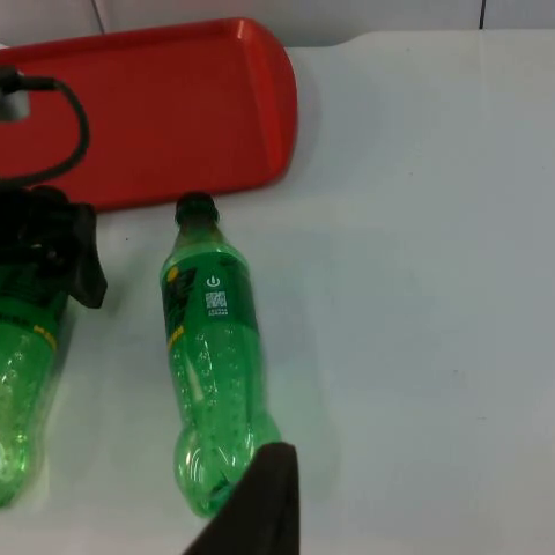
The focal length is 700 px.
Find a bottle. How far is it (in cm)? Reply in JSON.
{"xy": [215, 357], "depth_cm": 40.8}
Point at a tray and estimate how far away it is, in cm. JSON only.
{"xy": [189, 104], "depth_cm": 65.5}
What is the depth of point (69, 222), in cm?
42.2
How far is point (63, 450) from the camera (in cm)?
44.2
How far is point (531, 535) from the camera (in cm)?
39.3
